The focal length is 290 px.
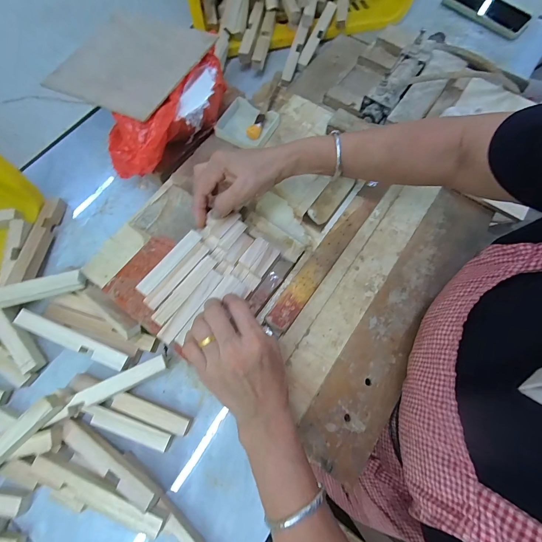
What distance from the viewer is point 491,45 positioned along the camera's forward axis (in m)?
0.596

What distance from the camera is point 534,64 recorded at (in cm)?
63.7

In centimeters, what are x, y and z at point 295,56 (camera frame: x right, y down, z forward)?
(4.4, -39.4, 54.0)

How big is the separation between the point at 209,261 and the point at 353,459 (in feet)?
0.907

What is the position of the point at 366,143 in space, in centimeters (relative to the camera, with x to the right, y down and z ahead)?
(10.3, -13.7, 31.5)

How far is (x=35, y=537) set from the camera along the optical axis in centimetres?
31.5

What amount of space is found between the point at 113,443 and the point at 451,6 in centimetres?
96.7

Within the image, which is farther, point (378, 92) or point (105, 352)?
point (378, 92)

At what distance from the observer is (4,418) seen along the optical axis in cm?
33.8

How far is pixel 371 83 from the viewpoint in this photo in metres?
0.490

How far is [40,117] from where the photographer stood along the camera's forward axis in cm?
50.5

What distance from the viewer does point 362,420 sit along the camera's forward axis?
0.343 m

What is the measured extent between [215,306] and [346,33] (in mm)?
607

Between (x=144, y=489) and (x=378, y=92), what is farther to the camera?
(x=378, y=92)

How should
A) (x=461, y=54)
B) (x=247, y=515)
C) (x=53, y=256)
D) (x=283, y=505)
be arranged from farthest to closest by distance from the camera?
(x=461, y=54), (x=53, y=256), (x=247, y=515), (x=283, y=505)

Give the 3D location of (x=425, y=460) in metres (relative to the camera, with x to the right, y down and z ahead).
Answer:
(0.121, 0.148, 0.230)

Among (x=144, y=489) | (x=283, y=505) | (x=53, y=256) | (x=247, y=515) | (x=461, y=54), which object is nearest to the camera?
(x=283, y=505)

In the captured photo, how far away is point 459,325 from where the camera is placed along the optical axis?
0.234 m

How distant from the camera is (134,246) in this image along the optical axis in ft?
1.256

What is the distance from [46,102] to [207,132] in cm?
32.0

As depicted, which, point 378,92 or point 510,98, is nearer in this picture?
point 378,92

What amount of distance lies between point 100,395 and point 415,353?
1.121 ft

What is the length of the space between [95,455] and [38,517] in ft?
0.323
